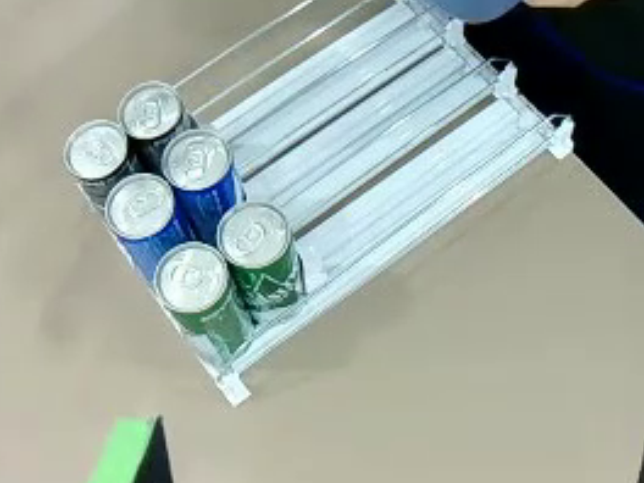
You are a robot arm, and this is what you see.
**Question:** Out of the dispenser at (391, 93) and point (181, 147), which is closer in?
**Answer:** Point (181, 147), I think.

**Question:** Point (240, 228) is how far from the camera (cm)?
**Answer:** That's 61.4 centimetres.

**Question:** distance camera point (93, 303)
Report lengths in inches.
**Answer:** It's roughly 29.7 inches from the lens.

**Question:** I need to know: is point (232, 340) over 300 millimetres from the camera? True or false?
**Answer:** true

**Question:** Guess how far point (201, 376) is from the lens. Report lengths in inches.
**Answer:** It's 28.4 inches away.

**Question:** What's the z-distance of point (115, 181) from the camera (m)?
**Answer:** That's 0.668 metres.

